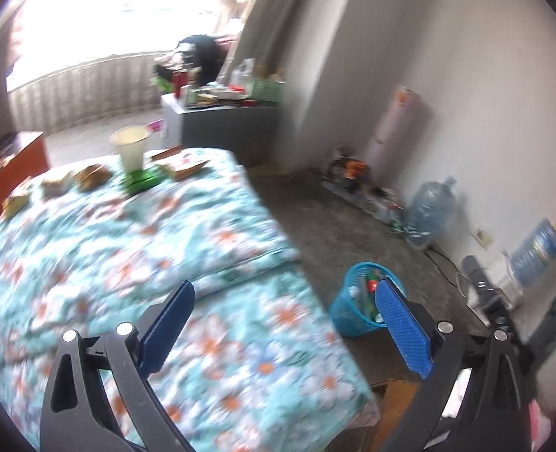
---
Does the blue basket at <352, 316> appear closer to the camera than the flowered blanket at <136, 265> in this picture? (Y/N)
N
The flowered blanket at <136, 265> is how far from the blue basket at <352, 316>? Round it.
63 centimetres
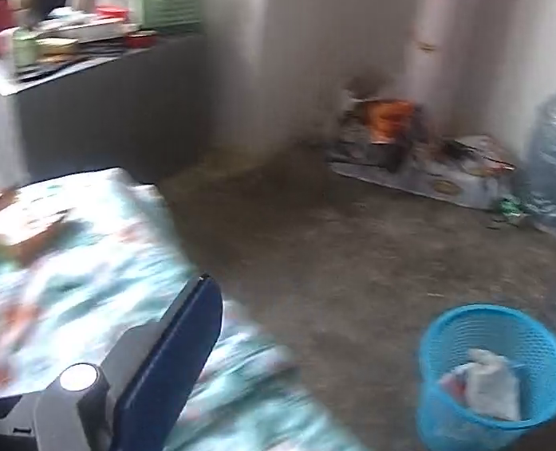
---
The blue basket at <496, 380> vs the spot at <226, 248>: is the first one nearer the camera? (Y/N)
Y
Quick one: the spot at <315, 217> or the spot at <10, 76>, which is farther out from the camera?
the spot at <315, 217>
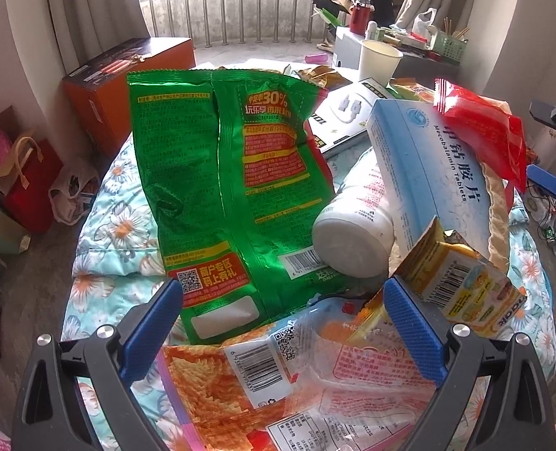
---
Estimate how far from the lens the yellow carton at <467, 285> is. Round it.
9 centimetres
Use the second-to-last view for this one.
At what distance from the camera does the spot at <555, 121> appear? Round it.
118 centimetres
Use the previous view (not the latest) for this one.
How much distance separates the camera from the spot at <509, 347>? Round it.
80 centimetres
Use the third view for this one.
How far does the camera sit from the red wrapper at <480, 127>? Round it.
13 centimetres
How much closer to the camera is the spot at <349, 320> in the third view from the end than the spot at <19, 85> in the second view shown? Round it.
26 centimetres
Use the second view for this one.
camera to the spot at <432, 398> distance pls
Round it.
71 centimetres
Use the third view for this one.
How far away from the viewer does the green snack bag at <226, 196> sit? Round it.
21 centimetres
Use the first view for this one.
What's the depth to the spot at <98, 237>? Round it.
26 centimetres
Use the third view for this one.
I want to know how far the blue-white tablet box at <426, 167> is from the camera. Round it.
13 centimetres
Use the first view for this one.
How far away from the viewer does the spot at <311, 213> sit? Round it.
122 centimetres
